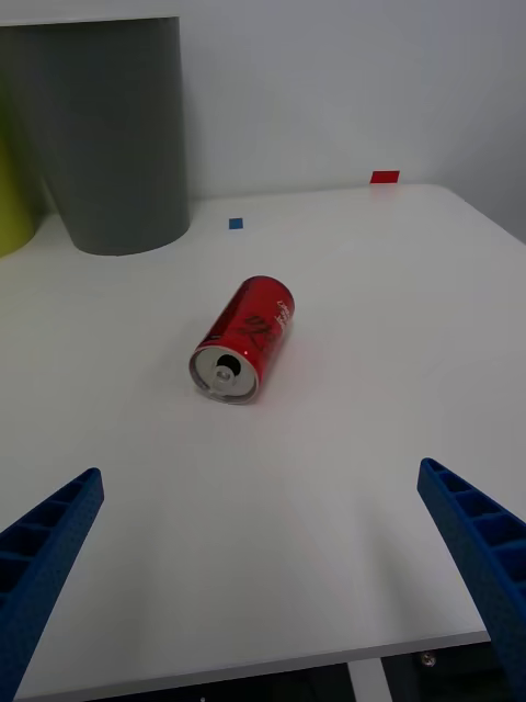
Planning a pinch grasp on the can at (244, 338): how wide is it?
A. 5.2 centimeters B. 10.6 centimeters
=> A
